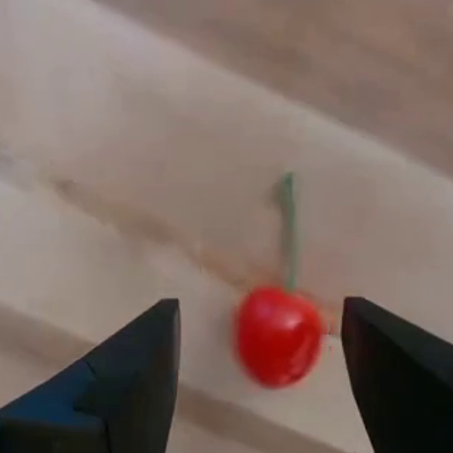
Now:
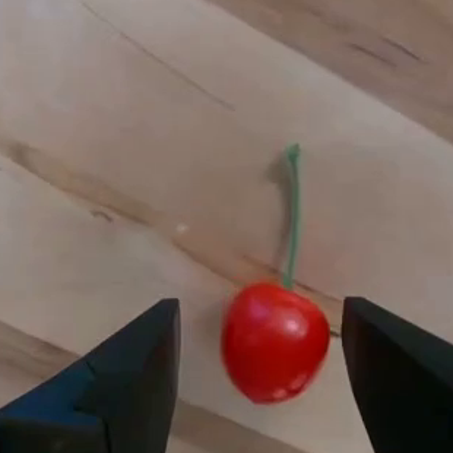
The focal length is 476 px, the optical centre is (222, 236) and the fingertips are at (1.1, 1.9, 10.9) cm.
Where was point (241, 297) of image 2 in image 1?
[248, 299]
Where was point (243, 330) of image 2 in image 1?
[249, 327]
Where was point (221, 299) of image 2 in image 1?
[230, 301]
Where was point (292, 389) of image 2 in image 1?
[295, 375]
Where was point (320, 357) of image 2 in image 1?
[319, 348]
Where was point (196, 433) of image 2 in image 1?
[208, 417]
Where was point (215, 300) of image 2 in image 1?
[224, 301]
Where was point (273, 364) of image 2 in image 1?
[277, 355]
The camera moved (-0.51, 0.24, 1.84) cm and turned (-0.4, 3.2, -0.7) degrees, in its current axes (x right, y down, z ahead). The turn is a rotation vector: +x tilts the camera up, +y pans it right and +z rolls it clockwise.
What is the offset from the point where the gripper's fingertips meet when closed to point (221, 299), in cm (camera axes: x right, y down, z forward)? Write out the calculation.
Match in image 1: (230, 301)
Lens distortion: small
Corrected for the turn = (230, 301) rotated by (0.4, -3.2, 0.7) degrees = (203, 298)
Parallax in x = 203 - 221 = -18 px
Pixels from centre = 203 - 222 = -19 px
Depth = (focal length * move right - pixels from centre * move ahead) / parallax = (476 * (-0.51) - (-19) * 1.84) / (-18) = (-242.76 - (-34.96)) / (-18) = -207.8 / (-18) = 11.5 cm
Right of the camera = (x - centre x) * depth / focal length = (221 - 222) * 11.5 / 476 = 0.0 cm
Down from the camera = (y - centre y) * depth / focal length = (299 - 236) * 11.5 / 476 = 1.5 cm
Offset = (right, down, depth) - fingertips = (0.0, 1.5, 11.5) - (1.1, 1.9, 10.9) = (-1.1, -0.4, 0.6) cm
Between the fingers? maybe
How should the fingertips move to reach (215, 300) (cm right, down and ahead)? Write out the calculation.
Match in image 1: (224, 301)
Lens distortion: small
Corrected for the turn = (224, 301) rotated by (0.4, -3.2, 0.7) degrees = (197, 298)
Parallax in x = 197 - 215 = -18 px
Pixels from centre = 197 - 222 = -25 px
Depth = (focal length * move right - pixels from centre * move ahead) / parallax = (476 * (-0.51) - (-25) * 1.84) / (-18) = (-242.76 - (-46)) / (-18) = -196.76 / (-18) = 10.9 cm
Right of the camera = (x - centre x) * depth / focal length = (215 - 222) * 10.9 / 476 = -0.2 cm
Down from the camera = (y - centre y) * depth / focal length = (300 - 236) * 10.9 / 476 = 1.5 cm
Offset = (right, down, depth) - fingertips = (-0.2, 1.5, 10.9) - (1.1, 1.9, 10.9) = (-1.3, -0.4, 0.0) cm
Between the fingers? yes
